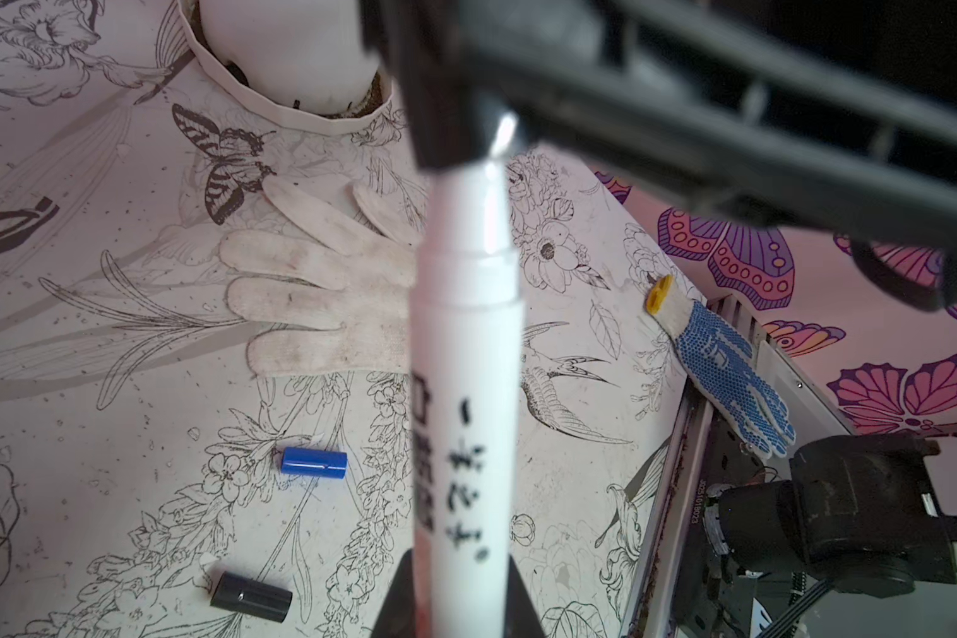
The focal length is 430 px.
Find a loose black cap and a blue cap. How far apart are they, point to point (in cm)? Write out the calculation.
Loose black cap: at (253, 596), depth ≈ 19.8 cm
Blue cap: at (313, 464), depth ≈ 23.3 cm
Offset in the image plane ≈ 5.0 cm
Depth offset = 23.3 − 19.8 = 3.5 cm
Straight-line distance = √(offset in the image plane² + depth offset²) = √(5.0² + 3.5²) = 6.1 cm
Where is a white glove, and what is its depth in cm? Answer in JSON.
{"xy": [319, 312], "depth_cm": 27.2}
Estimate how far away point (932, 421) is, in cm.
51.4
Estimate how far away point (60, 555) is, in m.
0.181
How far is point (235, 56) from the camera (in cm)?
30.2
